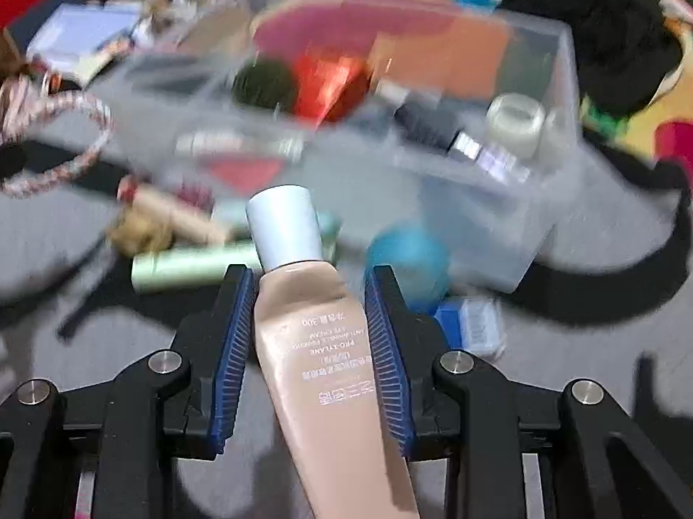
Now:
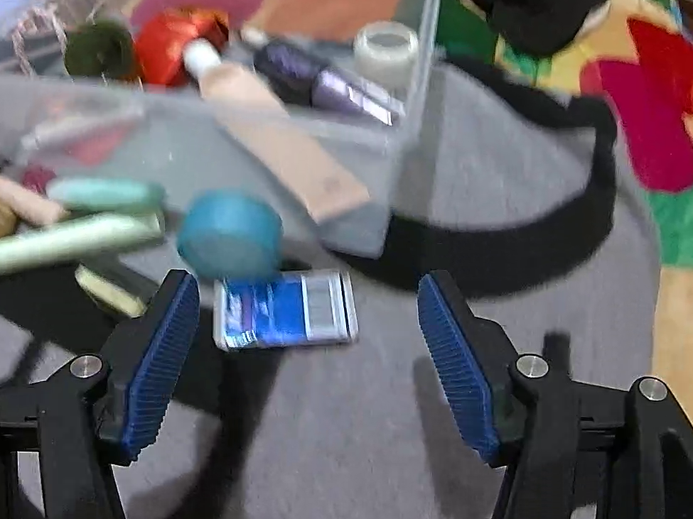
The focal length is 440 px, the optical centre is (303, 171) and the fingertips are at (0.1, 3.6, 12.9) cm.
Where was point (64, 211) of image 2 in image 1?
[230, 233]
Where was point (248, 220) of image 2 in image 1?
[427, 255]
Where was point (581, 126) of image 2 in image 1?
[669, 188]
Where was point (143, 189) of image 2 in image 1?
[327, 219]
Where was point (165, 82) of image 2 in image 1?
[317, 122]
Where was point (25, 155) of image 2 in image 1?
[177, 174]
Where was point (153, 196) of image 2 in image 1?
[333, 226]
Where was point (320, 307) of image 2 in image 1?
[476, 329]
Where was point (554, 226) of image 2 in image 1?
[643, 273]
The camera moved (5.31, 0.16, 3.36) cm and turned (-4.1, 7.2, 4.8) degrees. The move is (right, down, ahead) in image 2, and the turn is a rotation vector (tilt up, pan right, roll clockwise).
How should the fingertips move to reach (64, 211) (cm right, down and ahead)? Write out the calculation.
Match in image 1: (230, 233)
Lens distortion: too large to triangulate
Estimated depth ≈ 19.4 cm
Right of the camera ≈ -11.8 cm
Down from the camera ≈ 2.0 cm
Offset = (right, down, depth) − fingertips = (-11.8, 2.0, 19.4) − (0.1, 3.6, 12.9) = (-11.9, -1.6, 6.5) cm
Is that point where the fingertips would close? no
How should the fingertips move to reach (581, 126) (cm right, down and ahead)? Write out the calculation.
Match in image 1: (669, 188)
Lens distortion: too large to triangulate
Estimated depth ≈ 20.3 cm
Right of the camera ≈ 15.0 cm
Down from the camera ≈ -2.5 cm
Offset = (right, down, depth) − fingertips = (15.0, -2.5, 20.3) − (0.1, 3.6, 12.9) = (14.9, -6.1, 7.4) cm
Is that point where the fingertips would close? no
